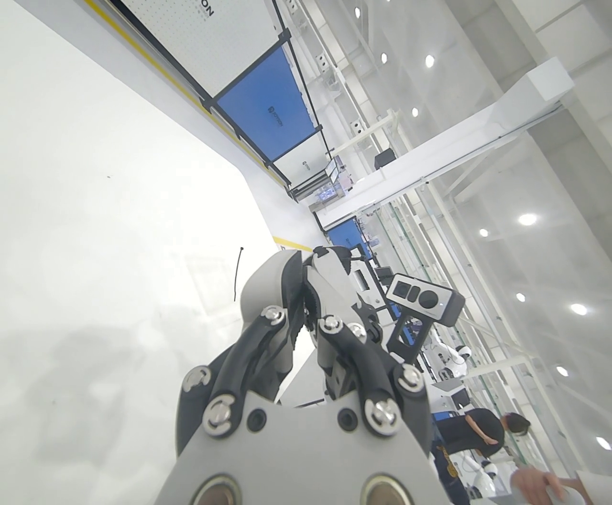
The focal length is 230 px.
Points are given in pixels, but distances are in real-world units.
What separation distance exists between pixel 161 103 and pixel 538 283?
4670mm

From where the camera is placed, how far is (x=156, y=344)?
0.754 feet

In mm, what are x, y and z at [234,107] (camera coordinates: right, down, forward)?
(-641, -1555, 2158)

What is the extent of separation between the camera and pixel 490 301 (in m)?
3.889

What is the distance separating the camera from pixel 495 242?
3.371 metres

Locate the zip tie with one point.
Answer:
(236, 274)

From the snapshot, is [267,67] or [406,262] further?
[406,262]

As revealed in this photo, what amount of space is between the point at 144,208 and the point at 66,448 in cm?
25.8

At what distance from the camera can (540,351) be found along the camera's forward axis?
328.2 centimetres

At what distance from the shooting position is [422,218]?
449.5 cm

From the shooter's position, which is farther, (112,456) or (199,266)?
(199,266)

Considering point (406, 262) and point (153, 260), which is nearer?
point (153, 260)

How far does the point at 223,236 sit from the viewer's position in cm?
42.7

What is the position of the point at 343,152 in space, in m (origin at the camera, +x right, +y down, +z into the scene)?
(0.858, -2.200, 4.306)

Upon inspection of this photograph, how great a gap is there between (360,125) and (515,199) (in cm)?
280.2

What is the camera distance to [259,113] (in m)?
2.312

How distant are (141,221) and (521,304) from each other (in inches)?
190.11

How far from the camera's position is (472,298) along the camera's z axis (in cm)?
423.0
